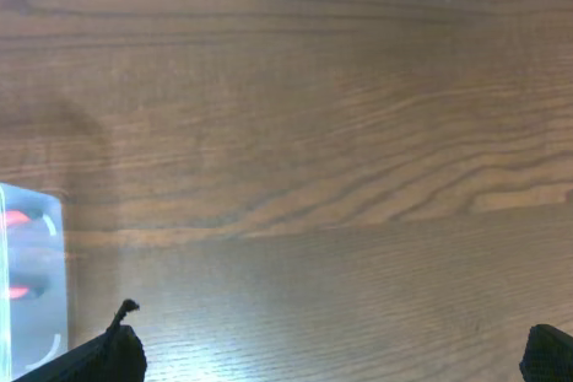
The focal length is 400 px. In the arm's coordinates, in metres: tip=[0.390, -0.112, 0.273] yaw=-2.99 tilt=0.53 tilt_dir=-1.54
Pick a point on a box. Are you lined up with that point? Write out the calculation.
Box: at (27, 237)
Going straight down, the gripper lands at: (310, 277)
Error right in the picture ≈ -0.259 m
Error up in the picture ≈ 0.037 m
Picture right, in the arm's axes = (cos(yaw), sin(yaw)) = (cos(-2.99), sin(-2.99)) = (-0.989, -0.151)
Picture up, in the arm's axes = (-sin(yaw), cos(yaw)) = (0.151, -0.989)
Move = error right · picture right + error up · picture up = -0.259 · (-0.989, -0.151) + 0.037 · (0.151, -0.989) = (0.262, 0.003) m
New position = tip + move = (0.390, -0.112) + (0.262, 0.003) = (0.652, -0.109) m
Length of the move = √(0.262² + 0.003²) = 0.262 m
Lined up (within 0.02 m)? 0.262 ≥ 0.02, so no
